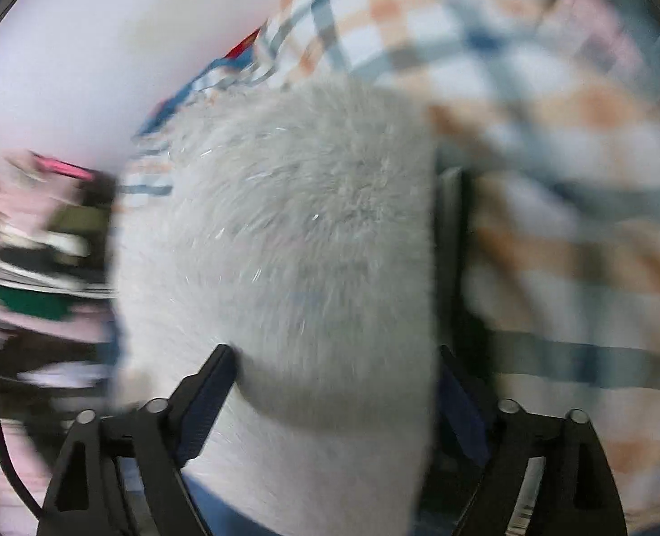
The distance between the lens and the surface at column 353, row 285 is 4.2in.
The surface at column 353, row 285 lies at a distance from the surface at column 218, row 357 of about 2.5in.
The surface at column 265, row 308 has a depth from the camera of 4.6in.
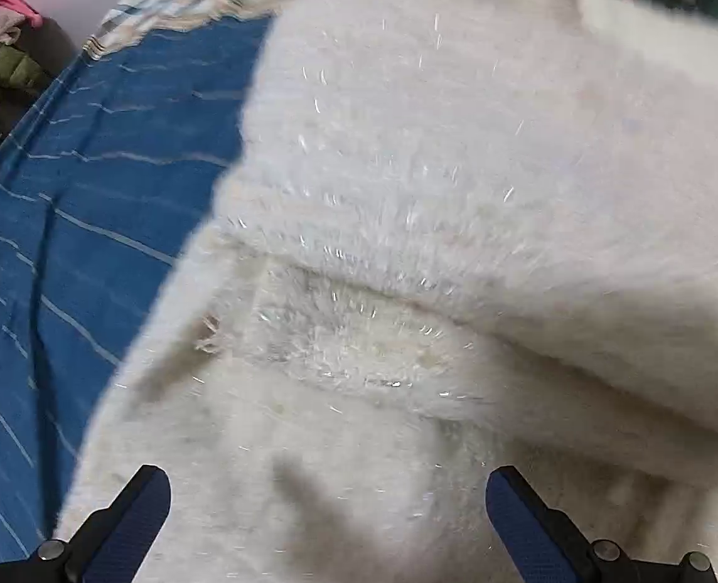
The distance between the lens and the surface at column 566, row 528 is 2.7in.
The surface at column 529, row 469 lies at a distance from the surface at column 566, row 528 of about 1.9in.
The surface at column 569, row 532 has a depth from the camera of 2.7in.
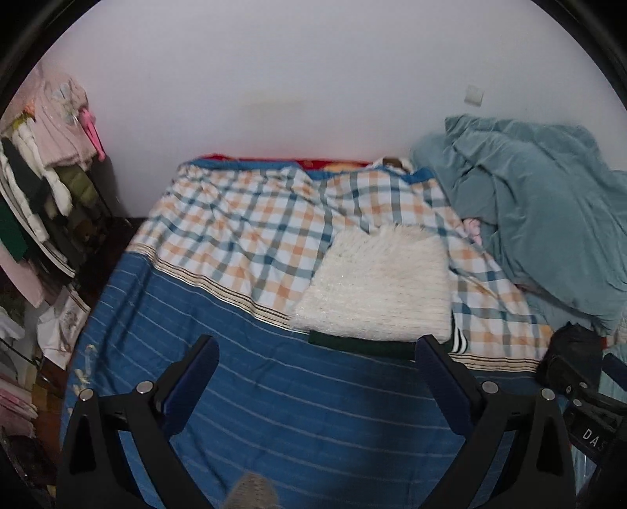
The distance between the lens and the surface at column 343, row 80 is 24.2in.
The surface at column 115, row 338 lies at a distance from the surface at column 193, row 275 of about 11.0in.
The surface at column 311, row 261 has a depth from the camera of 21.8in.
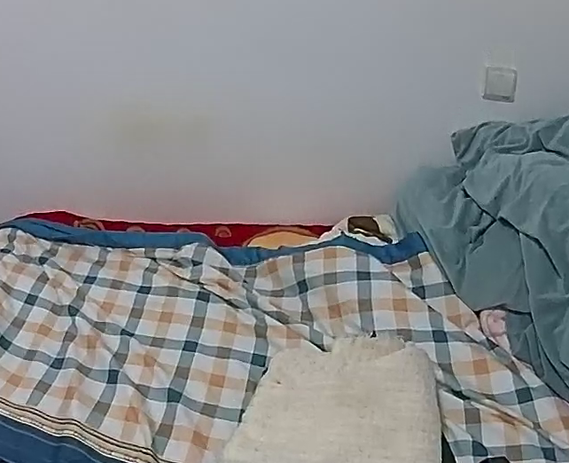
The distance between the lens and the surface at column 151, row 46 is 42.6in.
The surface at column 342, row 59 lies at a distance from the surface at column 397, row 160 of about 9.9in.
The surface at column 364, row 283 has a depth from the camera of 38.8in.
